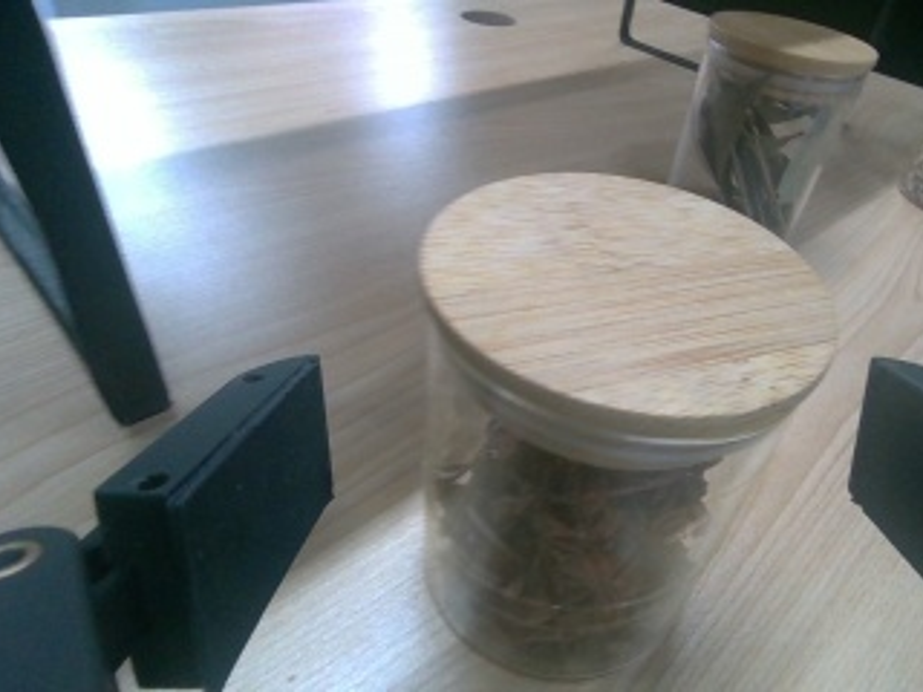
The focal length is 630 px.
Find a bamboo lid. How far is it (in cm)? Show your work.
Location: (633, 312)
Edge pixels: (431, 305), (834, 326)
Size in the image = √((834 − 431)² + (326 − 305)²) = 404 px
True size ≈ 6.3 cm
Depth = focal length × true size / size in the image = 630 × 6.3 / 404 = 9.8 cm
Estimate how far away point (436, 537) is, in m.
0.129
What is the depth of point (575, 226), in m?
0.112
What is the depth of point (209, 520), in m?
0.065
